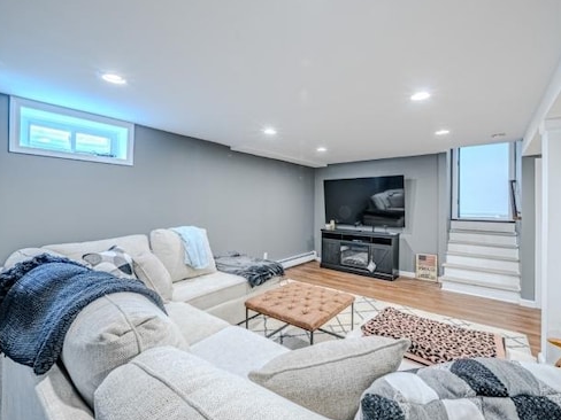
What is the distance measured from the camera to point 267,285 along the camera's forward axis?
10.2 ft

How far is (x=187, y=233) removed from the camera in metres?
3.12

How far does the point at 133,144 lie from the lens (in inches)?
126

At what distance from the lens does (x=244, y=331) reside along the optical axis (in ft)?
5.92

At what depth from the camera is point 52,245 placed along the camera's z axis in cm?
265

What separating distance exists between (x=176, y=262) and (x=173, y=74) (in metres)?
1.84

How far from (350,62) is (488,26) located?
2.38 feet

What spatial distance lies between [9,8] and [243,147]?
2.99 meters

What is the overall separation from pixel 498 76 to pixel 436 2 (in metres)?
1.00

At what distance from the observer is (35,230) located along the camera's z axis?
2623 mm

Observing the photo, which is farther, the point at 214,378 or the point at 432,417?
the point at 214,378

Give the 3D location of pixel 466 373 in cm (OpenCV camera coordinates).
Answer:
(43, 37, 59)

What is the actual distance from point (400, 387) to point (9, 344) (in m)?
1.33

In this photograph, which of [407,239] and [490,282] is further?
[407,239]

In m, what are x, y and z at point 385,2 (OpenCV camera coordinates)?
(0.48, -0.94, 1.12)

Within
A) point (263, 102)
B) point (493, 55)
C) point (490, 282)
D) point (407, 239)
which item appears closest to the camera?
point (493, 55)

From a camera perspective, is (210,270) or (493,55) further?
(210,270)

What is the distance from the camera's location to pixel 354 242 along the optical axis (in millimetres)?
5023

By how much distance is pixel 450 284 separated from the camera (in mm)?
3994

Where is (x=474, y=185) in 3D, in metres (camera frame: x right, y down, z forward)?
(4.02, -0.51, 5.11)

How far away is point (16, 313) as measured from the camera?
3.77 feet

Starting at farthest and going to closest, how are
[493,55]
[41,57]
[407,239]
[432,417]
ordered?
1. [407,239]
2. [41,57]
3. [493,55]
4. [432,417]

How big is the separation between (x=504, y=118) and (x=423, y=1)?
218cm
